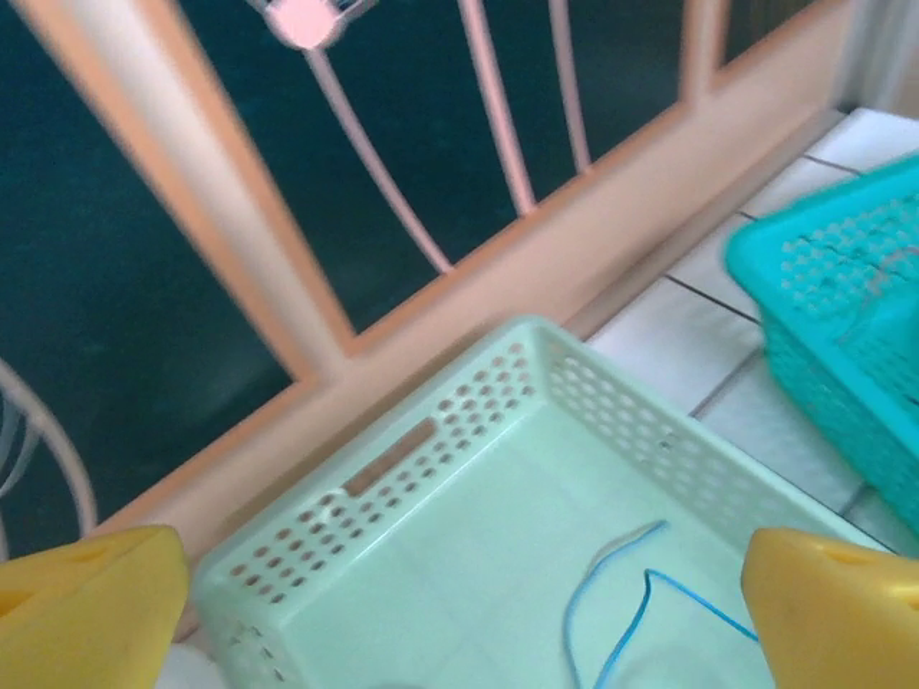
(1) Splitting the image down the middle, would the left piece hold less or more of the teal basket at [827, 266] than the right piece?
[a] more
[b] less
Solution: [b] less
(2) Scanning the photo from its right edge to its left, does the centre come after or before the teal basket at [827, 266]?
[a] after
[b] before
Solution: [a] after
